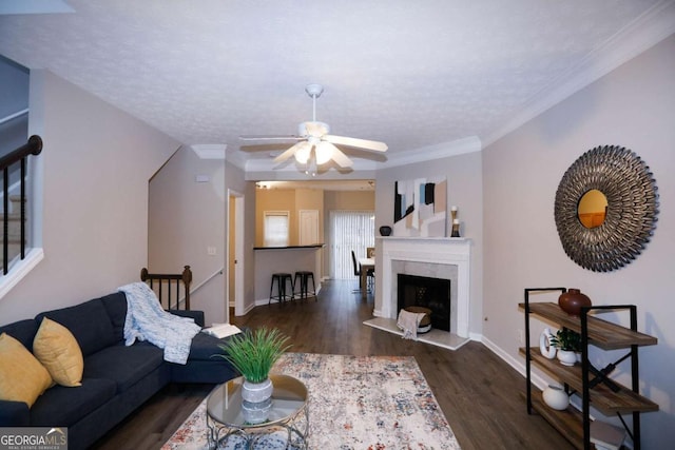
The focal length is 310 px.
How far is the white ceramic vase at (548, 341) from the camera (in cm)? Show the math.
Edges: (545, 328), (550, 359)
True size ≈ 24.6 cm
Size in the image = √((550 - 545)² + (359 - 328)²) = 31 px
Depth = focal length × true size / size in the image = 310 × 24.6 / 31 = 246.0 cm
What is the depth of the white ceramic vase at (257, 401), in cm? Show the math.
Edges: (257, 383), (257, 424)
True size ≈ 25.4 cm
Size in the image = 424 - 383 = 41 px
Depth = focal length × true size / size in the image = 310 × 25.4 / 41 = 192.0 cm
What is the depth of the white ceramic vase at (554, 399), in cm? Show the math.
Edges: (542, 397), (569, 397)
True size ≈ 20.4 cm
Size in the image = 569 - 542 = 27 px
Depth = focal length × true size / size in the image = 310 × 20.4 / 27 = 234.2 cm
